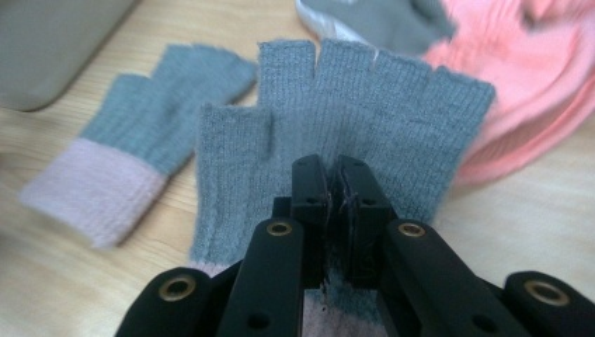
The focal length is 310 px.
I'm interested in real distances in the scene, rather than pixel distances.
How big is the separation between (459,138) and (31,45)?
28.9 centimetres

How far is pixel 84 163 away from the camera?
0.193 m

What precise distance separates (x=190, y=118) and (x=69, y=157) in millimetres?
82

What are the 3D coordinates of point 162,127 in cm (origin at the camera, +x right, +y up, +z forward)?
(-9.0, 2.7, 20.4)

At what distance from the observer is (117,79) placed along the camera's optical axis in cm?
23.9

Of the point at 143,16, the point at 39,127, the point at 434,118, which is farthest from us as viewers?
the point at 143,16

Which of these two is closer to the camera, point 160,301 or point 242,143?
point 160,301

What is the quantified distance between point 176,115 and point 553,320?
0.210 metres

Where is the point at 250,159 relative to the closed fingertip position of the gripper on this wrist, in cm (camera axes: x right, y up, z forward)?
(-2.4, 0.9, -1.2)

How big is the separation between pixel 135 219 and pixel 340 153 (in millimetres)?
137

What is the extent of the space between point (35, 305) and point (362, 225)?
8.02 inches

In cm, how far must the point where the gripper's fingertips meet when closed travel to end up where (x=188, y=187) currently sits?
11.0

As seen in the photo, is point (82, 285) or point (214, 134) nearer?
point (214, 134)

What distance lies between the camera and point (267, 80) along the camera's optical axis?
0.104 meters

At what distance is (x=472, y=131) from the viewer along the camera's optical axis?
9.0 centimetres

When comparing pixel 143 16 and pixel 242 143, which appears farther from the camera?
pixel 143 16

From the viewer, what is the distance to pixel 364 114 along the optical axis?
0.097m

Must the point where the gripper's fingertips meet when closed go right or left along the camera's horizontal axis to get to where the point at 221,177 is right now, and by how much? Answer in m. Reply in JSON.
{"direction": "left", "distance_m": 0.035}

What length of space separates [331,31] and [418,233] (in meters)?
0.169

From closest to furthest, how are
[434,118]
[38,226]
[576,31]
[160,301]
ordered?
1. [160,301]
2. [434,118]
3. [576,31]
4. [38,226]

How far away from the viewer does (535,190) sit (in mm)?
155

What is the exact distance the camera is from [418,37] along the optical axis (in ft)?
0.534

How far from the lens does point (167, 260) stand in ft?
0.561

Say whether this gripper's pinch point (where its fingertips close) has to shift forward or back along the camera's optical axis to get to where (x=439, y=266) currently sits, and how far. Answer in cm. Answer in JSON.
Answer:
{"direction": "back", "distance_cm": 5.5}

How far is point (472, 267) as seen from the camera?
14.3cm

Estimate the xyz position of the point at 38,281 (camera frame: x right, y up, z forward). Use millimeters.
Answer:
(-152, -67, 179)

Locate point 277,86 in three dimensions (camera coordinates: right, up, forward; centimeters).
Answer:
(-0.7, 2.7, 10.2)
